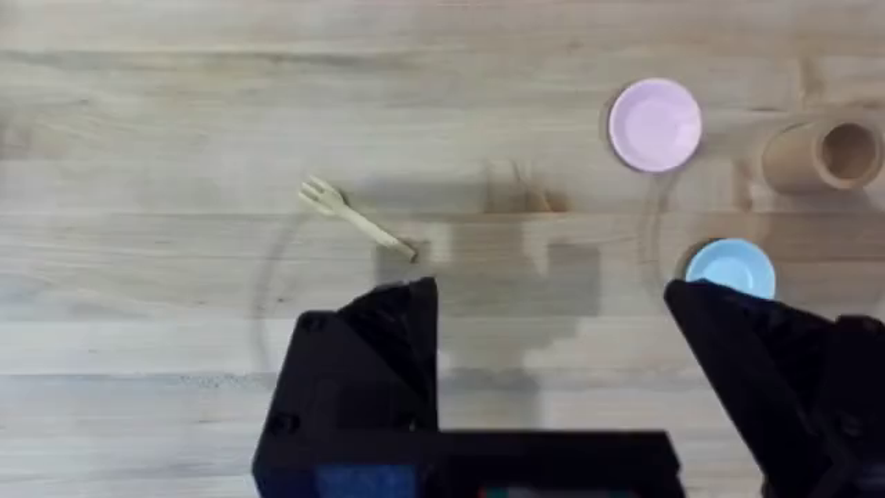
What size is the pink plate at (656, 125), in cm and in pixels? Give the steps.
Real size ≈ 7.8 cm
Edge pixels: (655, 79), (655, 172)
Size in pixels = 172 − 79 = 93 px
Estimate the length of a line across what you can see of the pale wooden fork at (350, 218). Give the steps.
Real size ≈ 9.6 cm
Edge pixels: (303, 182), (393, 250)
Size in pixels = √((393 − 303)² + (250 − 182)²) = 113 px
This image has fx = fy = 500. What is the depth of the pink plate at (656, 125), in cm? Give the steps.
Depth = focal length × real size / size in pixels = 500 × 7.8 / 93 = 41.9 cm
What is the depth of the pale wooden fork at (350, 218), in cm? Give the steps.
Depth = focal length × real size / size in pixels = 500 × 9.6 / 113 = 42.5 cm
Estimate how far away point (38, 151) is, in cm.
42.3
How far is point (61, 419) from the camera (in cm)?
43.2
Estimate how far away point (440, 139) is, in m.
0.43
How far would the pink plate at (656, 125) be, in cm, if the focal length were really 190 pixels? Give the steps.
Depth = focal length × real size / size in pixels = 190 × 7.8 / 93 = 15.9 cm
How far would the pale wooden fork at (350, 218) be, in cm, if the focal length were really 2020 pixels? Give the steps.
Depth = focal length × real size / size in pixels = 2020 × 9.6 / 113 = 171.6 cm
